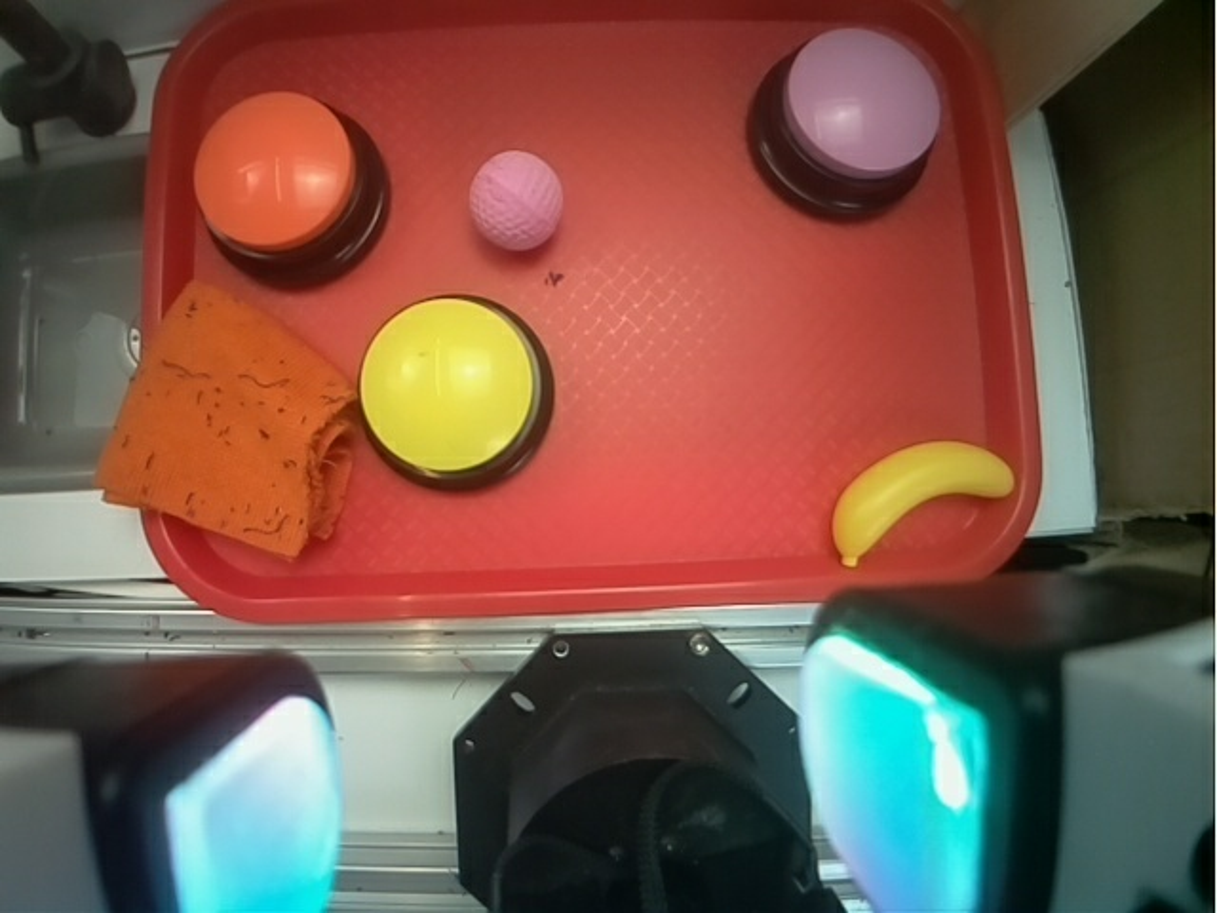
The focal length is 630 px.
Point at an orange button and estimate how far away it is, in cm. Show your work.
Position in the image: (288, 174)
Endpoints: (200, 209), (348, 135)
Span in the image = √((348 - 200)² + (209 - 135)²) = 165 px
Real span ≈ 7.0 cm
Depth = focal length × real span / span in the image = 630 × 7.0 / 165 = 26.7 cm
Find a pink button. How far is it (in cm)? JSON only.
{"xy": [858, 111], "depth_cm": 26.0}
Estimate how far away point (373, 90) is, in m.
0.29
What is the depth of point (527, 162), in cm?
25.6
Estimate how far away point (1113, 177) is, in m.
0.28
